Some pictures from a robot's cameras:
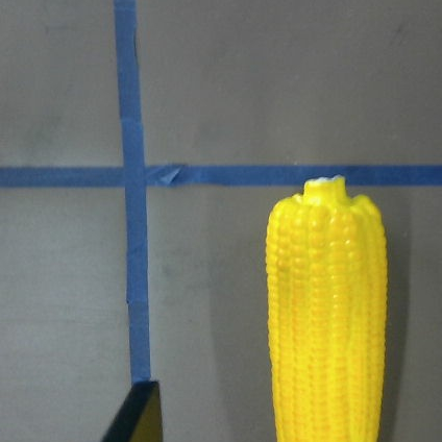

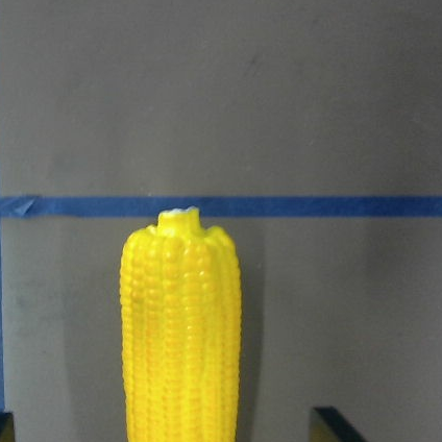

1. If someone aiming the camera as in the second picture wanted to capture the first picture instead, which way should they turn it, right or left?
Left.
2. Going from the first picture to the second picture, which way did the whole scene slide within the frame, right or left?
Left.
